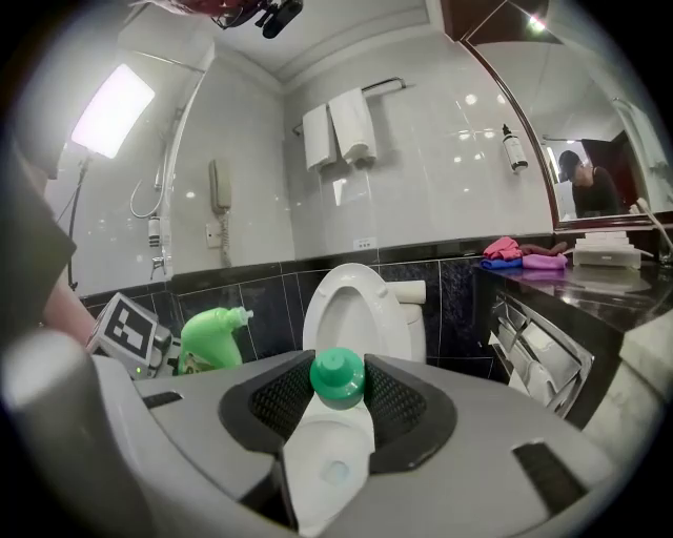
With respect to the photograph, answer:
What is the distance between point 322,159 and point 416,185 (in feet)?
1.301

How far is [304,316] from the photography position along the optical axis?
885 millimetres

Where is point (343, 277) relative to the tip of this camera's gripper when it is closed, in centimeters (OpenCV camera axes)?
(2.0, -3.2, 36.6)

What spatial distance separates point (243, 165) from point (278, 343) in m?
0.857

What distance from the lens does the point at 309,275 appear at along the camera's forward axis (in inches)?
32.26

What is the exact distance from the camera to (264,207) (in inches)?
27.34

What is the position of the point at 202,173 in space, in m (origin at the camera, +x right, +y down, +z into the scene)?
(-0.517, -0.368, 0.435)

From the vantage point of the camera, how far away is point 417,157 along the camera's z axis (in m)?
0.501

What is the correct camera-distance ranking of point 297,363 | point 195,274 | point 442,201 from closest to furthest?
point 297,363 → point 195,274 → point 442,201

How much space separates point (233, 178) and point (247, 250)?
12.83 inches

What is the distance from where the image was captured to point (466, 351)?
19.21 inches

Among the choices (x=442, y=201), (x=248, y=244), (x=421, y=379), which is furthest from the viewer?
(x=248, y=244)

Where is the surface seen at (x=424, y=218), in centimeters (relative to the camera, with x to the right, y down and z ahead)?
(31.3, -19.5, 53.0)

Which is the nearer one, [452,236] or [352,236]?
[452,236]

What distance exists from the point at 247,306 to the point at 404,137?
37.31 inches

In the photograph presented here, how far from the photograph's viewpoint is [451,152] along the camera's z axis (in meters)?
0.437

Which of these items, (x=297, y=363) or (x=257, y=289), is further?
(x=257, y=289)

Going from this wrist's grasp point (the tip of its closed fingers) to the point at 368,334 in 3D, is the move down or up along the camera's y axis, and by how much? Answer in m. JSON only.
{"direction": "down", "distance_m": 0.135}

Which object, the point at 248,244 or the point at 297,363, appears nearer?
the point at 297,363

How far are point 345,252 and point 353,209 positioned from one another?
0.631 ft

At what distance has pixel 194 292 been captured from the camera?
1.379ft

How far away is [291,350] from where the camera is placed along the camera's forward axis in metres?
0.773

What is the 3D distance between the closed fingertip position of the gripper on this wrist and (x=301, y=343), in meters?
0.844

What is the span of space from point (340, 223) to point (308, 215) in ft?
0.623

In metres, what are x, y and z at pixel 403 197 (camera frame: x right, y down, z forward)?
(0.246, -0.283, 0.554)

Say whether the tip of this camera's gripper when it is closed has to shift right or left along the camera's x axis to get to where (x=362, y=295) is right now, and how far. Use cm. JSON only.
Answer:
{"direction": "right", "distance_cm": 7.1}

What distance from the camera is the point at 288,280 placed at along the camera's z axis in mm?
808
